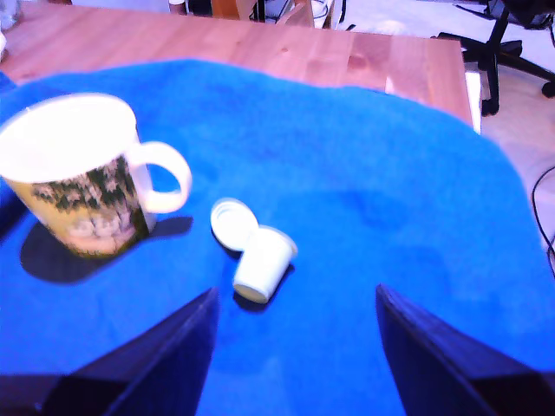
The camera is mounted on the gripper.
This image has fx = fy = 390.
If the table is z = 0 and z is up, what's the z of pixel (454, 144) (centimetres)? 2.1 centimetres
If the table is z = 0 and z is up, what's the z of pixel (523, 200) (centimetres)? 1.7 centimetres
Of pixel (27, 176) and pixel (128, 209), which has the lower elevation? pixel (128, 209)
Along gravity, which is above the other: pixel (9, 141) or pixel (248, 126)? pixel (9, 141)
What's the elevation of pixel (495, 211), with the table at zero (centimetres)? 1.6 centimetres
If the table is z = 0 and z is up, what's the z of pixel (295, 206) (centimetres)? 0.0 centimetres
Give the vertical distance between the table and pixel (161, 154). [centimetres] 6.5 centimetres
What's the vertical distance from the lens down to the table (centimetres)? 21.6 centimetres
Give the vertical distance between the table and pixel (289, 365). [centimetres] 0.0 centimetres
